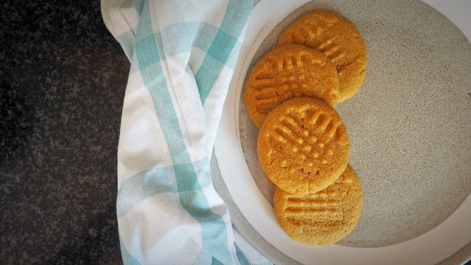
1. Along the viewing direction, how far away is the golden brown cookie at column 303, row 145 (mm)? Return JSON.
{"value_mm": 344}
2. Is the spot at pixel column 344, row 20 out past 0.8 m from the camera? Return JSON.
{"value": false}
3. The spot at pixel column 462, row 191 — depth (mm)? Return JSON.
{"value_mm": 373}
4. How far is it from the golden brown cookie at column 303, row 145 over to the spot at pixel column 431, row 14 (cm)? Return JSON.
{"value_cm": 13.0}
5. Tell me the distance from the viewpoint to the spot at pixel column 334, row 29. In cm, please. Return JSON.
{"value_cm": 35.2}
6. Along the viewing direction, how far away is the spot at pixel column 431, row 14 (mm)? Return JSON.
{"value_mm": 359}
